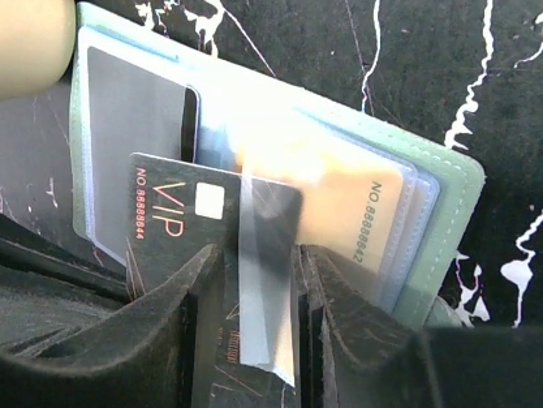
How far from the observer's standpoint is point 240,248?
0.535 feet

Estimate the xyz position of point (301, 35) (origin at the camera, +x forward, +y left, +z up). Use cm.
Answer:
(13.9, -0.8, 4.6)

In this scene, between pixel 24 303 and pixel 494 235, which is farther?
pixel 24 303

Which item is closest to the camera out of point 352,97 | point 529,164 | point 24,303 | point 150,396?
point 150,396

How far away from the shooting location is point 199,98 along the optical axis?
0.518 ft

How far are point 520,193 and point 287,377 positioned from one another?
103 mm

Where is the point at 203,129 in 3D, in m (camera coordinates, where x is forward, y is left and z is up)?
(0.161, 0.021, 0.023)

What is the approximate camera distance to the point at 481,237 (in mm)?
127

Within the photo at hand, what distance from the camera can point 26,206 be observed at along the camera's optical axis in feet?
0.908

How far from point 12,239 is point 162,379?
4.85 inches

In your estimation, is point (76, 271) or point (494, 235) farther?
point (76, 271)

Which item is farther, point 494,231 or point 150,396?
point 494,231

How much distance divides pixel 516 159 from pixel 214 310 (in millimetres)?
81

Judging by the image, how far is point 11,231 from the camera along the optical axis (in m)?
0.174

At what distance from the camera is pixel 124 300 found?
0.175 m

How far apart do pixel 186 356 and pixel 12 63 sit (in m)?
0.138

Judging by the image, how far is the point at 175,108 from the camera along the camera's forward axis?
164mm

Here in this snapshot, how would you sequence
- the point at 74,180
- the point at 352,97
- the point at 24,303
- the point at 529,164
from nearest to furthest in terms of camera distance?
the point at 529,164 → the point at 352,97 → the point at 24,303 → the point at 74,180

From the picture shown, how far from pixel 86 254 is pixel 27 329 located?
92 millimetres

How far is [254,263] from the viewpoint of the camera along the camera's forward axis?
0.163m

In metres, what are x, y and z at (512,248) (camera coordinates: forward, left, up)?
(0.123, -0.059, -0.011)

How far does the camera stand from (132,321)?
8.9 centimetres

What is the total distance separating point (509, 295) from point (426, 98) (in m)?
0.054
